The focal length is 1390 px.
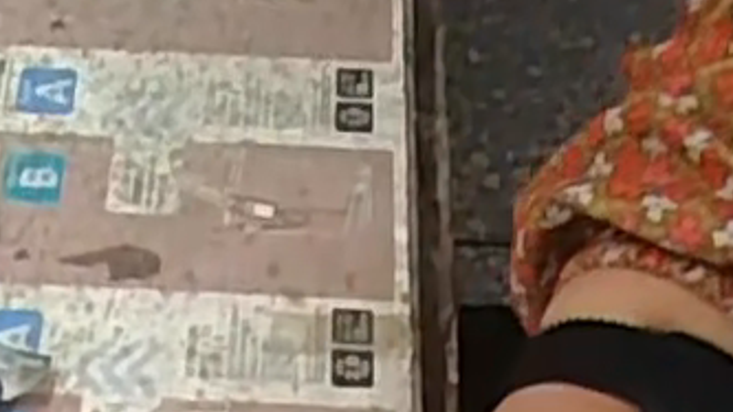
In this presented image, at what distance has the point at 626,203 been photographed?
33.2 cm

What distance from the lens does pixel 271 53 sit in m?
0.484

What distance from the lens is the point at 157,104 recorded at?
470mm

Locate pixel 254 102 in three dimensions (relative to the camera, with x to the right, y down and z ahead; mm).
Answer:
(-38, -35, 472)

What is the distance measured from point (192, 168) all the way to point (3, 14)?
0.091 metres

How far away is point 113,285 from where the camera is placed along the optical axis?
0.432m

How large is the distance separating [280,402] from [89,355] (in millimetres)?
60

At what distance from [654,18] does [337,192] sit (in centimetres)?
93.4

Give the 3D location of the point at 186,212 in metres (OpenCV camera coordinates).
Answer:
(-0.059, 0.002, 0.449)

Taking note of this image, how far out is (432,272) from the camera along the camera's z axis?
0.461 meters

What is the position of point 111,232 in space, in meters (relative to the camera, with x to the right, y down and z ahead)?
(-0.082, 0.008, 0.441)

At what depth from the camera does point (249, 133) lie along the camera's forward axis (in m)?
0.466

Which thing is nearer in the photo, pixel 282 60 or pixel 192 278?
pixel 192 278

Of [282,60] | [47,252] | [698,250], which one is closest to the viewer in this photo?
[698,250]

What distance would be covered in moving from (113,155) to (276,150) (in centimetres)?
5.4

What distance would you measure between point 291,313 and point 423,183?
2.86 inches

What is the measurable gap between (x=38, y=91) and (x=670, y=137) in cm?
22.4

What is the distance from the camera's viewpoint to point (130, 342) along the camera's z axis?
423 mm

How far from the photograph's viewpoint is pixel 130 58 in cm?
47.8

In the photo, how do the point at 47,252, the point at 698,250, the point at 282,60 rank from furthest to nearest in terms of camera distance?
1. the point at 282,60
2. the point at 47,252
3. the point at 698,250

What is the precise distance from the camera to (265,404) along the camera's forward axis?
0.417 meters

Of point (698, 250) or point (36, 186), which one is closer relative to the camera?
point (698, 250)

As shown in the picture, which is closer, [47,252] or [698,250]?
[698,250]
